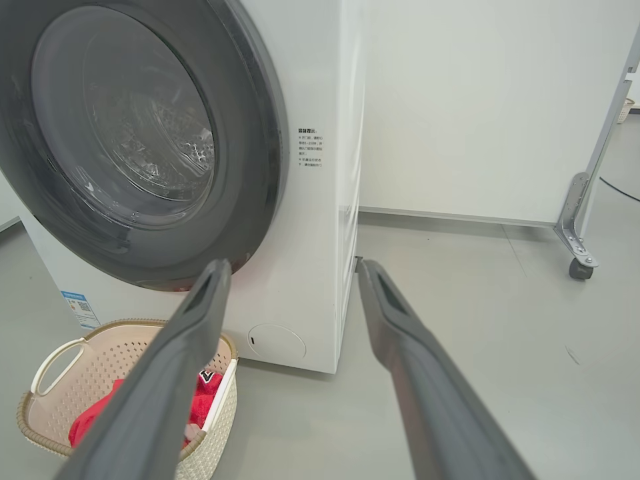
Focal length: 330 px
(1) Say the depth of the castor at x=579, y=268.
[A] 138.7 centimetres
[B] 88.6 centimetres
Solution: [B]
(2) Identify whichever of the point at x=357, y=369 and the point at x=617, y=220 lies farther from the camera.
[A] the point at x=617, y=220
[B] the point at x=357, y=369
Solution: [A]
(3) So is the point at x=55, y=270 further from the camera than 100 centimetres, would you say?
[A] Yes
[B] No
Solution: [B]
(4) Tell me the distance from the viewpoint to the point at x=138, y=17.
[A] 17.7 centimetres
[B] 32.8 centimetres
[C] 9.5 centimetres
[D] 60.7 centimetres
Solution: [B]
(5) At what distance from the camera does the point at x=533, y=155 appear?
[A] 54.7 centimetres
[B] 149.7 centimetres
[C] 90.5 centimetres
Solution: [C]
